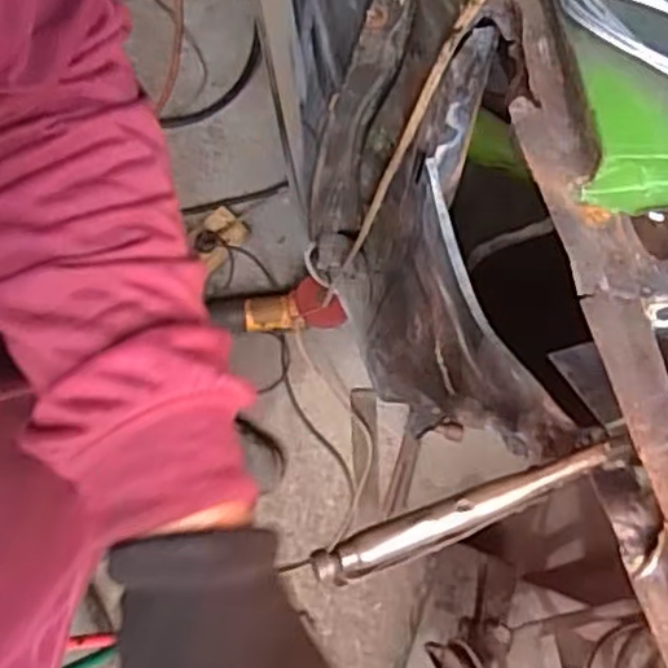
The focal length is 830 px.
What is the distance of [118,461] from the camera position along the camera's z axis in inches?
12.07

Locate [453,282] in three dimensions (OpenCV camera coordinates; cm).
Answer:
(9.2, -4.1, 62.8)

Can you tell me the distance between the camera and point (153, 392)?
30.3cm

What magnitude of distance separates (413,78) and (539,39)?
14.7 centimetres

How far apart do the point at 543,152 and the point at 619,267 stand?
87 mm

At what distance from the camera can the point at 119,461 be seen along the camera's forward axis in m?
0.306

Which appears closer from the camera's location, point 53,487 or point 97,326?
point 97,326

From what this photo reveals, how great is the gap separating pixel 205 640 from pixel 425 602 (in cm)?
117.1

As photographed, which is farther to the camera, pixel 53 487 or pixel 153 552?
pixel 53 487

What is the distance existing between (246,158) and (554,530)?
35.48 inches

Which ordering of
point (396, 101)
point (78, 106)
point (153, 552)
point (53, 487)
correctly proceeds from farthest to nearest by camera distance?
point (396, 101) > point (53, 487) > point (78, 106) > point (153, 552)

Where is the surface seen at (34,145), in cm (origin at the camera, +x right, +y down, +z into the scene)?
(-11.7, -7.4, 32.2)

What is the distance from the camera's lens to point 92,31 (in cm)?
33.1

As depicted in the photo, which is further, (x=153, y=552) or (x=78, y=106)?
(x=78, y=106)

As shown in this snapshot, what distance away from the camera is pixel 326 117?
66.0cm

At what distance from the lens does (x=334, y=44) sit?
0.622m

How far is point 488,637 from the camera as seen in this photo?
1023mm

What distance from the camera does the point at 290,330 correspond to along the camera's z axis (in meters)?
1.480

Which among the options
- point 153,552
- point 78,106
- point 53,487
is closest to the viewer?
point 153,552

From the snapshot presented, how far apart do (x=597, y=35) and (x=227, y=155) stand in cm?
118.2

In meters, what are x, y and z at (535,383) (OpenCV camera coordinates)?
(0.137, 0.032, 0.566)

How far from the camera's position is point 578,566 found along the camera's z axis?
1.465 meters

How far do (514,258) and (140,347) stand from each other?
51.0 centimetres
